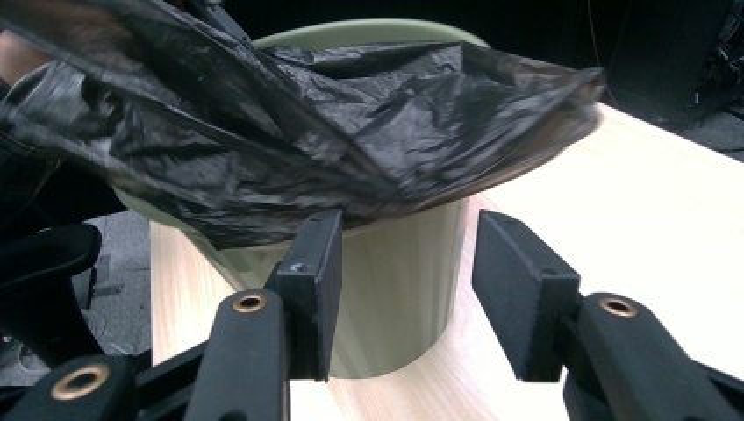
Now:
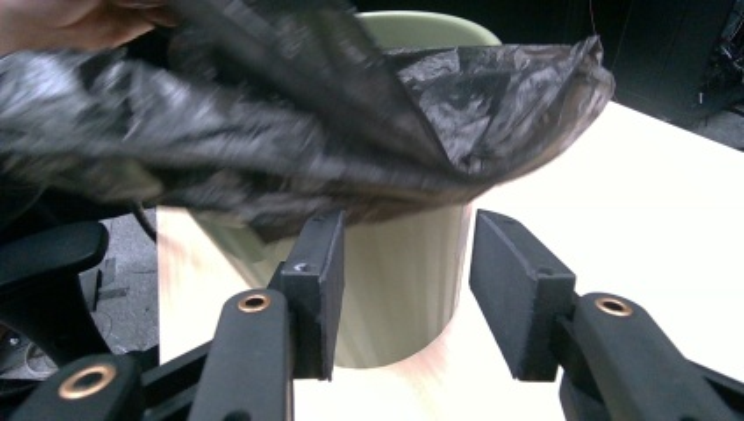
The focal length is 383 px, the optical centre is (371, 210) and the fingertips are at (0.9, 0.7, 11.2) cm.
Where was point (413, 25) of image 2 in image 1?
[403, 31]
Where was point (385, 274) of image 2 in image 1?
[379, 275]
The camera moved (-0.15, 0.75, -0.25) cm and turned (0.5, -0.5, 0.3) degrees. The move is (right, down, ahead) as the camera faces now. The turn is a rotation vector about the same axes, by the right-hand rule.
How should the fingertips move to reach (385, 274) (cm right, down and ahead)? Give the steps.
In image 1: (379, 275)
Lens distortion: small
With the camera's turn undone = (379, 275) rotated by (-0.5, 0.5, -0.3) degrees = (383, 278)
Disparity in y = 278 - 274 = 4 px, too small to triangulate
Estimated depth ~ 21.5 cm
Right of the camera = (x - centre x) * depth / focal length = (385 - 371) * 21.5 / 383 = 0.8 cm
Down from the camera = (y - centre y) * depth / focal length = (274 - 210) * 21.5 / 383 = 3.6 cm
From the fingertips = (right, down, depth) - fingertips = (0.8, 3.6, 21.5) - (0.9, 0.7, 11.2) = (-0.1, 2.9, 10.3) cm
Between the fingers? no
